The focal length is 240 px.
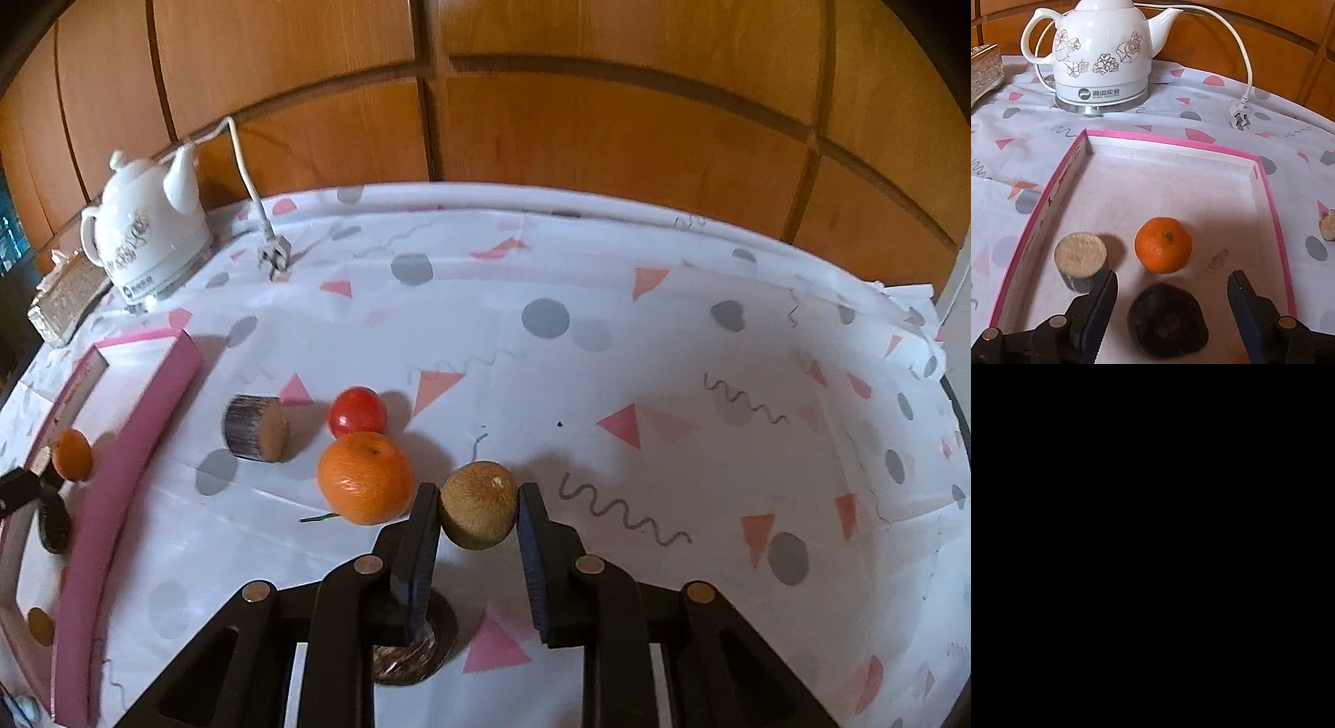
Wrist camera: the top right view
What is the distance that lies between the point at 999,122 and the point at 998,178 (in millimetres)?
129

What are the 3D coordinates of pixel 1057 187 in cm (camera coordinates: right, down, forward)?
(-8.1, 0.3, 19.6)

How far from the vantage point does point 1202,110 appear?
353 millimetres

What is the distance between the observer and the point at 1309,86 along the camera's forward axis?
36.9cm

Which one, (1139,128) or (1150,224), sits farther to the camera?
(1139,128)

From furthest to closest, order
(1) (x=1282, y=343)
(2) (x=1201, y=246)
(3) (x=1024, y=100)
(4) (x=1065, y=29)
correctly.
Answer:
(3) (x=1024, y=100) > (4) (x=1065, y=29) > (2) (x=1201, y=246) > (1) (x=1282, y=343)

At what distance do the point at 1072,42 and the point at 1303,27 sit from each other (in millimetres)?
367

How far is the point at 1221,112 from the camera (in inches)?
14.10

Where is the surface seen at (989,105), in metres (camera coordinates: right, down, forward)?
(-0.292, -0.143, 0.343)

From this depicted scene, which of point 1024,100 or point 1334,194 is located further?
point 1024,100

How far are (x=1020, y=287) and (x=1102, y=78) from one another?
0.839ft

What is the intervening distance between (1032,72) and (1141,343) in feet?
1.680

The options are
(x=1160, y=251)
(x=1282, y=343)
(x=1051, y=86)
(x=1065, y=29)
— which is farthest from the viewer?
(x=1051, y=86)

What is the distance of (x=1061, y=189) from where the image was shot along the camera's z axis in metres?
0.203

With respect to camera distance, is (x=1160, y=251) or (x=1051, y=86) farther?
(x=1051, y=86)

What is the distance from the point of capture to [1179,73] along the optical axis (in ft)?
1.296

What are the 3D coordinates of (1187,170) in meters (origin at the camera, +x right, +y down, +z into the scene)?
(0.036, -0.013, 0.248)

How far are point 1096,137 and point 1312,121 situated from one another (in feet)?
1.312

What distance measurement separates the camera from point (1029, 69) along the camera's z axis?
441mm

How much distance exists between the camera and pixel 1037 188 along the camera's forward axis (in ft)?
0.714

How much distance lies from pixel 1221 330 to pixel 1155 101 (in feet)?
1.051

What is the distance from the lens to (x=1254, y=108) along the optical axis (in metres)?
0.395

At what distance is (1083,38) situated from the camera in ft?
0.832
